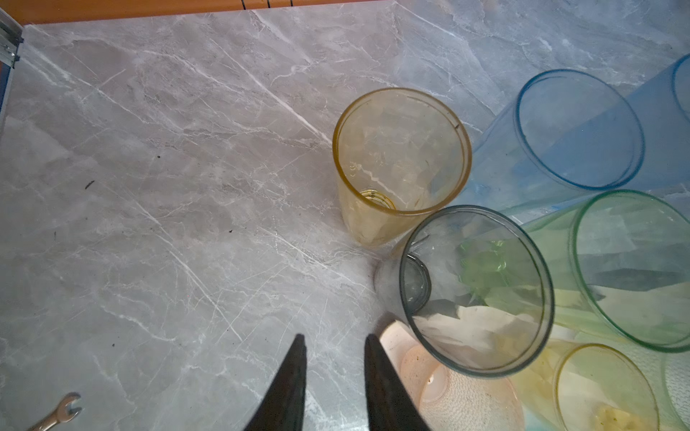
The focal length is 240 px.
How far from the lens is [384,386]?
6.7cm

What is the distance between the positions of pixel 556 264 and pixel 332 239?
0.187 m

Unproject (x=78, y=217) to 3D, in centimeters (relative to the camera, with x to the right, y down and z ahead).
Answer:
(-28.7, 0.6, 26.9)

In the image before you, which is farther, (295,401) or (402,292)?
(402,292)

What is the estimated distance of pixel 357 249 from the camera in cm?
27.1

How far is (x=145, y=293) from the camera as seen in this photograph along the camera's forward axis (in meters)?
0.252

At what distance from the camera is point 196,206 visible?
0.277m

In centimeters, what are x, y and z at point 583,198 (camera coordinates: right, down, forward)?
(16.0, -0.8, 15.6)

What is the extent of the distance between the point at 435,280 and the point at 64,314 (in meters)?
0.380

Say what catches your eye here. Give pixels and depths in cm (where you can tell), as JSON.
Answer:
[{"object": "smoke grey glass", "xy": [474, 291]}, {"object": "wrench", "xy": [59, 412], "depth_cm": 22.4}]

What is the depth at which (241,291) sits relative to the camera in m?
0.256

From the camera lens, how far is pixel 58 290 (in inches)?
9.85

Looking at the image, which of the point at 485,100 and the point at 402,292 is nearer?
the point at 402,292

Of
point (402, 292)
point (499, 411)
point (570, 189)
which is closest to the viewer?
point (402, 292)

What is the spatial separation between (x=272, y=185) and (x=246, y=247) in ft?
0.238

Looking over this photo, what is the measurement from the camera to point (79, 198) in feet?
0.900

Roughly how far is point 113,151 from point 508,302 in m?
0.418

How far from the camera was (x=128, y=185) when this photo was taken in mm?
280
